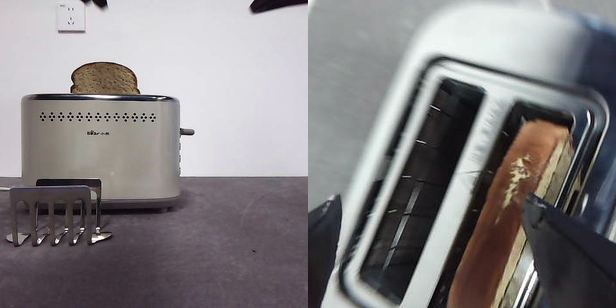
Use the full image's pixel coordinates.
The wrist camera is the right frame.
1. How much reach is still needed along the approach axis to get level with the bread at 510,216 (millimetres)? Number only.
30
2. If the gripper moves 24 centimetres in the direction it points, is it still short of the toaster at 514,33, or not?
No
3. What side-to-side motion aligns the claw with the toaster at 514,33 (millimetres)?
50 to the right
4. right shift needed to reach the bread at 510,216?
Yes
